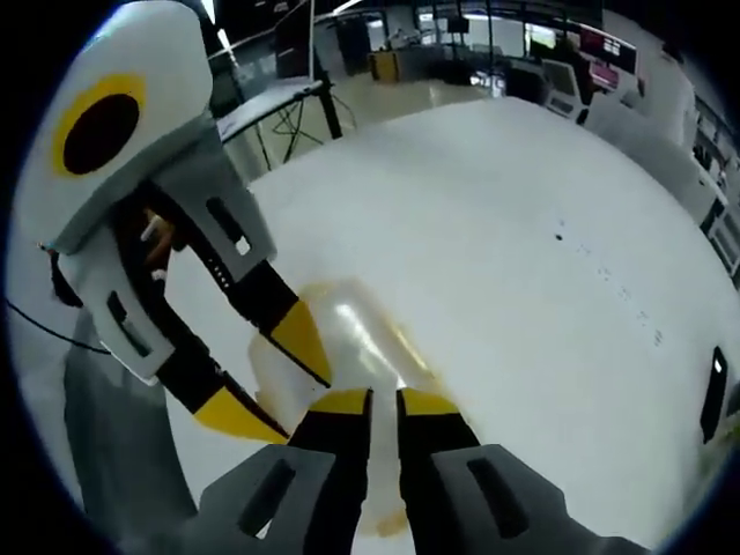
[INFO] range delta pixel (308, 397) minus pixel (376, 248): -3.5 in.
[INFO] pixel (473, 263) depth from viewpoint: 10.3 in.
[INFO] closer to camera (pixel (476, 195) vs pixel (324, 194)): Pixel (476, 195).
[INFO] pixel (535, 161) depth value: 14.3 in.
